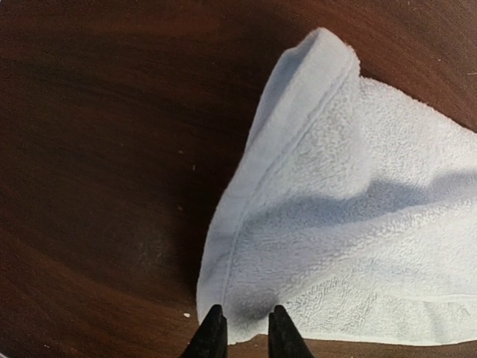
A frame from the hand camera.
[request] From the wrist camera, does the towel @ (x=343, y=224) show up left or right of the gripper? Use a full sentence.
[reply] Relative to the gripper, the towel is on the right.
[request] What's the image-vertical offset of the towel from the gripper's line in the wrist camera? I need it in meters. Use a full sentence.
[reply] The vertical component of the towel's offset from the gripper axis, in the wrist image, is 0.026m up.
[request] Guess how far the towel is from the lens. I need it in meters. Use a full sentence.
[reply] Measured from the camera, the towel is 0.109m away.
